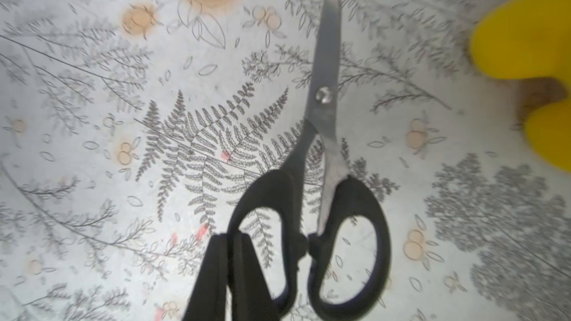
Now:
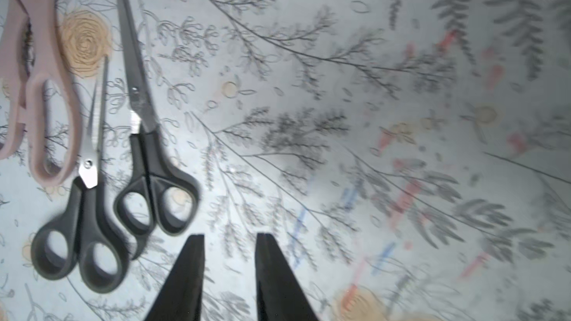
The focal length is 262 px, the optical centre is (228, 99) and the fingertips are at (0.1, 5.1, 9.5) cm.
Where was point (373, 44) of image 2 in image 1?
[146, 233]
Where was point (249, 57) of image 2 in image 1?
[50, 239]
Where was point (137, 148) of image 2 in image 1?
out of view
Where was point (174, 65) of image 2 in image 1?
out of view
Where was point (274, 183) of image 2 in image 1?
out of view
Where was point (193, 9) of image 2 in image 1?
[5, 196]
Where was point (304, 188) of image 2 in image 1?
out of view
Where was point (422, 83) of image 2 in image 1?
[185, 267]
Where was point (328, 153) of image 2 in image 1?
out of view
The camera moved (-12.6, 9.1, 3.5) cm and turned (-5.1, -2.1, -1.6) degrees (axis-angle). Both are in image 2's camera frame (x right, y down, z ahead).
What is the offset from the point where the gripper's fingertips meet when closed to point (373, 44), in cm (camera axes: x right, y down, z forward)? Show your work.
Same point in image 1: (146, 233)
Lens distortion: small
Corrected for the turn = (146, 233) rotated by (5.1, 2.1, 1.6) degrees = (156, 202)
Disparity in x = 156 - 373 = -217 px
Pixels from centre = 156 - 228 = -72 px
Depth = (focal length * move right - pixels from centre * move ahead) / disparity = (262 * (-12.6) - (-72) * 3.5) / (-217) = (-3301.2 - (-252)) / (-217) = -3049.2 / (-217) = 14.1 cm
Right of the camera ≈ 7.8 cm
Down from the camera ≈ -2.7 cm
From the fingertips = (right, down, depth) - fingertips = (7.8, -2.7, 14.1) - (0.1, 5.1, 9.5) = (7.7, -7.8, 4.6) cm
Is that point where the fingertips would close? no
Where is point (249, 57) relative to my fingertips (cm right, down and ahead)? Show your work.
Same point in image 1: (50, 239)
Lens distortion: small
Corrected for the turn = (50, 239) rotated by (5.1, 2.1, 1.6) degrees = (67, 203)
Disparity in x = 67 - 249 = -182 px
Pixels from centre = 67 - 228 = -161 px
Depth = (focal length * move right - pixels from centre * move ahead) / disparity = (262 * (-12.6) - (-161) * 3.5) / (-182) = (-3301.2 - (-563.5)) / (-182) = -2737.7 / (-182) = 15.0 cm
Right of the camera ≈ 1.2 cm
Down from the camera ≈ -2.2 cm
From the fingertips = (right, down, depth) - fingertips = (1.2, -2.2, 15.0) - (0.1, 5.1, 9.5) = (1.1, -7.3, 5.5) cm
Is that point where the fingertips would close? no
